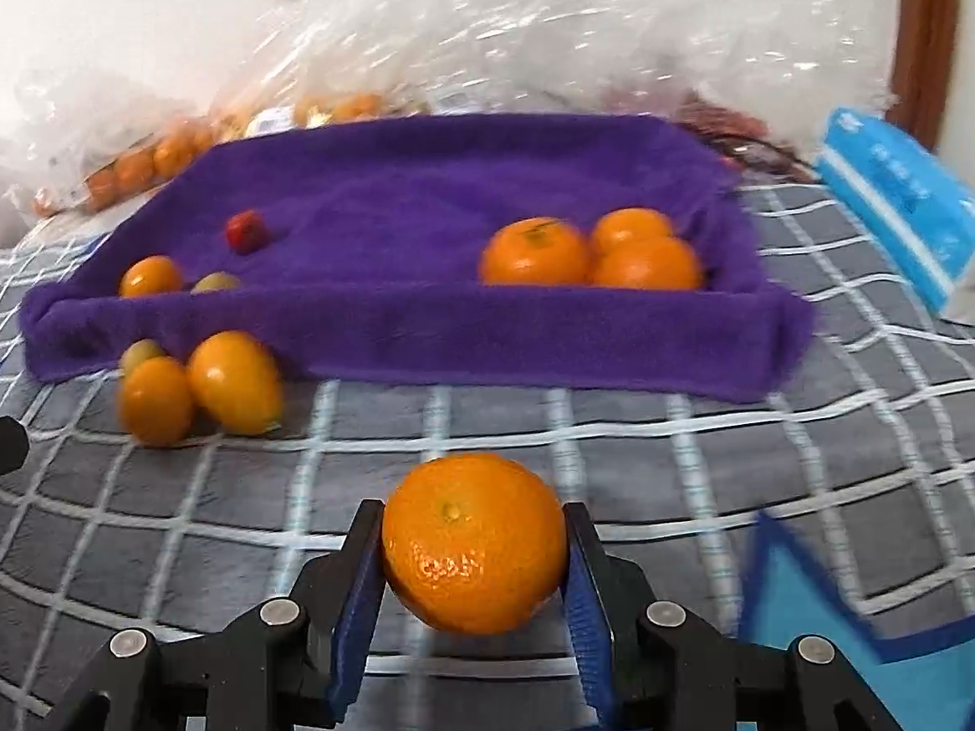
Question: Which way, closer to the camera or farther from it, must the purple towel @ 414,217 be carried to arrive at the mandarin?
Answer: Closer

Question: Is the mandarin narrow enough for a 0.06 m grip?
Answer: Yes

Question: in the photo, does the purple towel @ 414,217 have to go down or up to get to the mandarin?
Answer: Down

